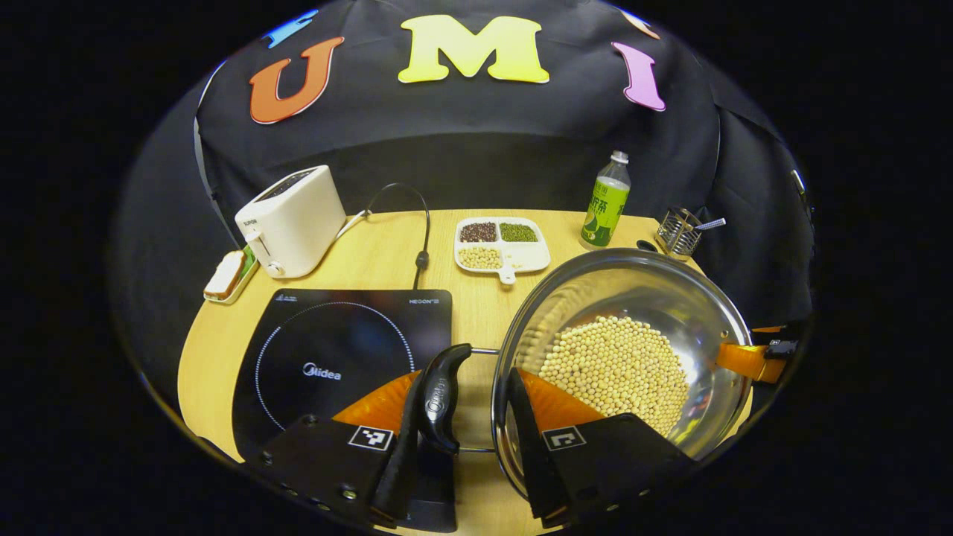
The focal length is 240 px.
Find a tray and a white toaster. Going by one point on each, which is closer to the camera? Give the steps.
Tray: at (524, 255), depth ≈ 36.8 cm
White toaster: at (289, 220), depth ≈ 27.3 cm
Compare the depths: 27.3 < 36.8
Closer: white toaster
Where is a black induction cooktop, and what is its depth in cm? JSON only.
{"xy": [339, 339], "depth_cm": 21.1}
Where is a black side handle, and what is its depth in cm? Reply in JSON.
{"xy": [438, 400], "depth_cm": 10.5}
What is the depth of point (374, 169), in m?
0.46
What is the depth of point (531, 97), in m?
0.38
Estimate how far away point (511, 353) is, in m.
0.13
